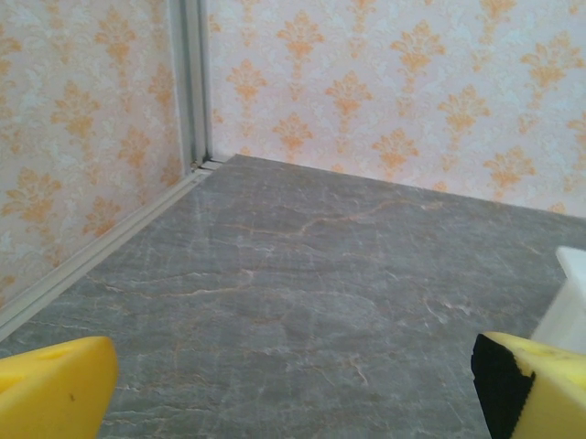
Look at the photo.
Does the surface at column 579, row 173 sit beyond the 90 centimetres mark from the camera? Return a boolean.
False
the surface at column 61, row 403 vs the surface at column 174, row 361, which is further away
Tell me briefly.
The surface at column 174, row 361 is deeper.
From this vantage point, how far off is the surface at column 301, row 107? In centimeters, please. Tell me briefly.
49.5 centimetres or so.
camera to the surface at column 490, row 202 distance pls
In centimeters, please. Tell me briefly.
It's roughly 44.3 centimetres from the lens.
Any idea how far the surface at column 490, row 202 is from the surface at column 70, row 306? In centimeters, please. Tell me briefly.
Close to 45.5 centimetres.
how far is the surface at column 238, row 342 from the surface at column 174, row 361 in real life
In centimeters, please. Tell me briefly.
Best guess: 4.2 centimetres.
Checking: how far is the surface at column 70, row 306 from my camera right now? In centimeters, please. Tell me briefly.
Estimated at 26.0 centimetres.
What is the distance between the camera and the surface at column 238, row 342? In centimeters, please. Tell me briefly.
Depth: 24.2 centimetres.
